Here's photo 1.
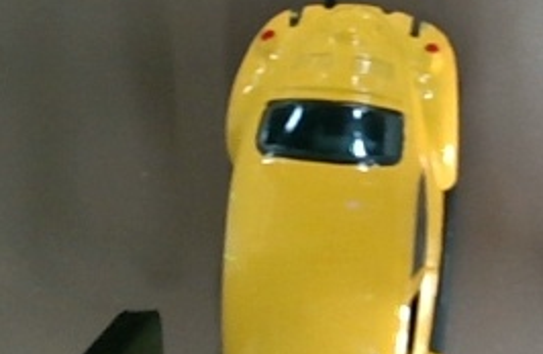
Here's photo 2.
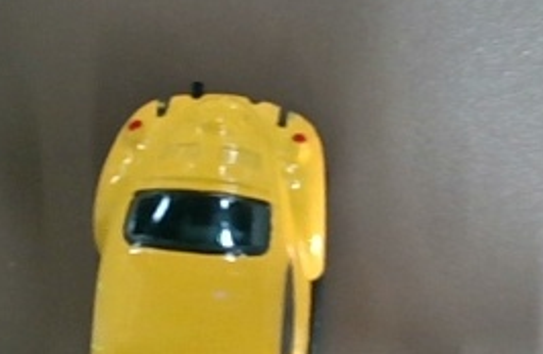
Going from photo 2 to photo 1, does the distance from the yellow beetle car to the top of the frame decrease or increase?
Decrease

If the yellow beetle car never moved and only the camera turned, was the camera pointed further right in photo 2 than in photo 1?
Yes

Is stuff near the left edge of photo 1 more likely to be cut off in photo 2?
Yes

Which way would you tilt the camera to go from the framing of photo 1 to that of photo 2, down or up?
Up

